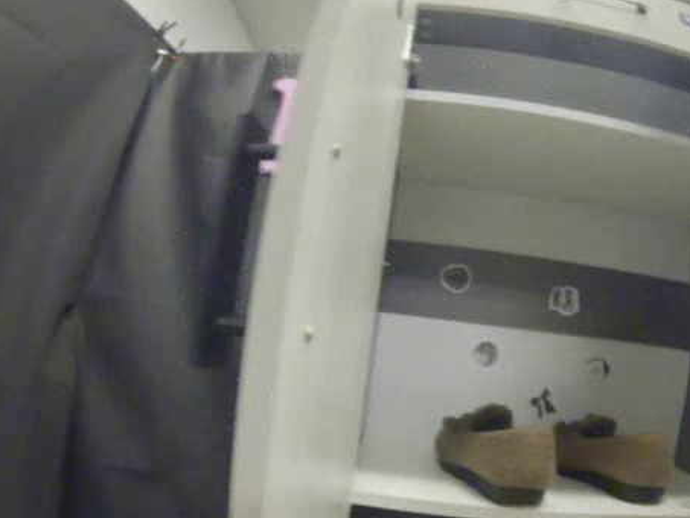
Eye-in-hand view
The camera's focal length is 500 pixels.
The range from the camera to point x=326, y=116 is 218 mm.
From where the picture was taken, point x=402, y=204 is about 755 mm away.
distance from point x=47, y=410 to point x=316, y=165 is roughly 937 mm
From where the picture was taken, point x=439, y=79 is about 699 mm away.
